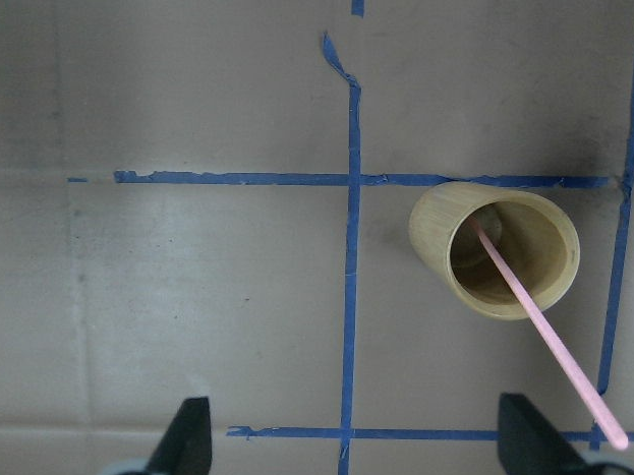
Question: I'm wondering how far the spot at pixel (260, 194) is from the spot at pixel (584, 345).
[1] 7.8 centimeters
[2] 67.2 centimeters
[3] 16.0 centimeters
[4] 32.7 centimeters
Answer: [4] 32.7 centimeters

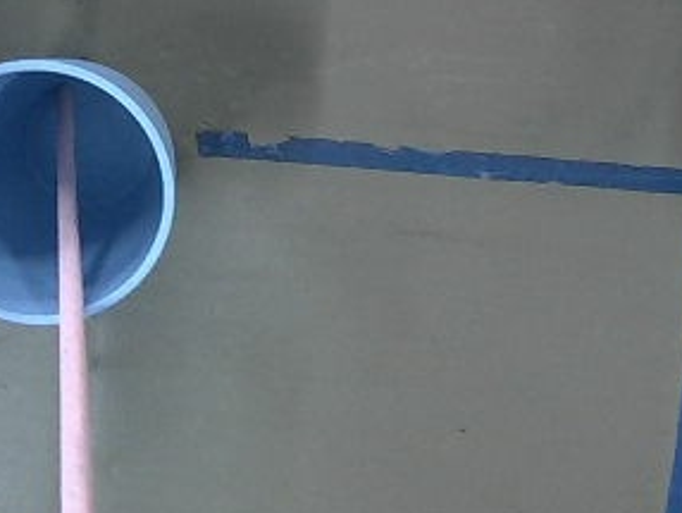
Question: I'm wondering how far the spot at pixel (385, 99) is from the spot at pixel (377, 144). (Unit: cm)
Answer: 1.8 centimeters

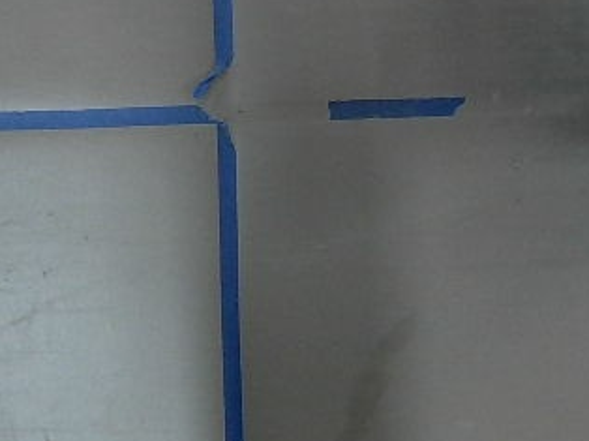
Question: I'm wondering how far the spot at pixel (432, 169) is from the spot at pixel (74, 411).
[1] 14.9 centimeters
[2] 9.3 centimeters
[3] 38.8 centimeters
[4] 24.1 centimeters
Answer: [4] 24.1 centimeters

